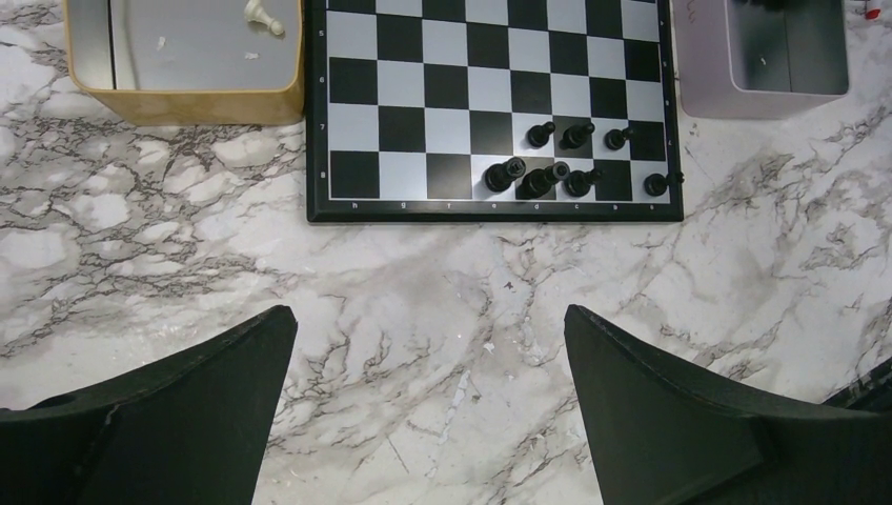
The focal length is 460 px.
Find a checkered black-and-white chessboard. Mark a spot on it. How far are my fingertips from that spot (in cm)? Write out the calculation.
Where the fingertips would meet: pixel (427, 315), depth ≈ 14.9 cm
Checkered black-and-white chessboard: pixel (441, 74), depth ≈ 31.6 cm
Ahead = object depth − fingertip depth = 31.6 − 14.9 = 16.7 cm
Right of the fingertips ≈ 0.1 cm
Down from the fingertips ≈ -14.6 cm
Straight-line distance = √(ahead² + right² + down²) = √(16.7² + 0.1² + (-14.6)²) = 22.2 cm
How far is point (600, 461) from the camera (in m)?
0.12
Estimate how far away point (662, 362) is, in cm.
9.5
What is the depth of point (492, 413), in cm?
32.7
